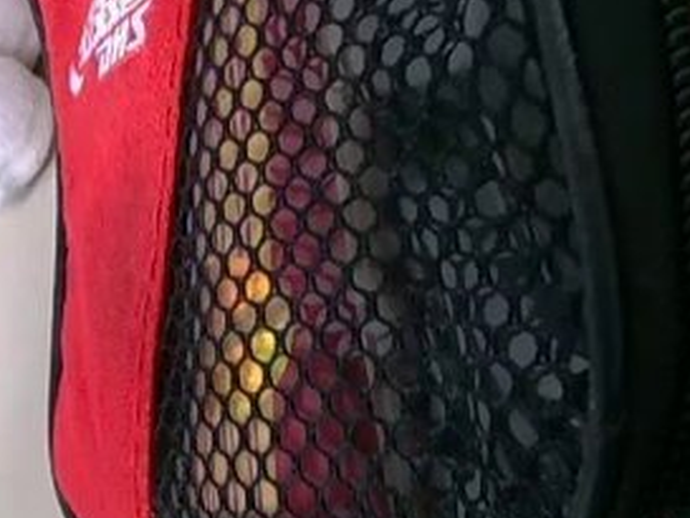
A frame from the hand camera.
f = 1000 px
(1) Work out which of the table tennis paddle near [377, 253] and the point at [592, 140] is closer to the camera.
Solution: the point at [592, 140]
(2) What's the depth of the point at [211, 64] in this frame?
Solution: about 13.0 cm
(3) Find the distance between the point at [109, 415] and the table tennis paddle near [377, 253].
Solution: about 6.7 cm
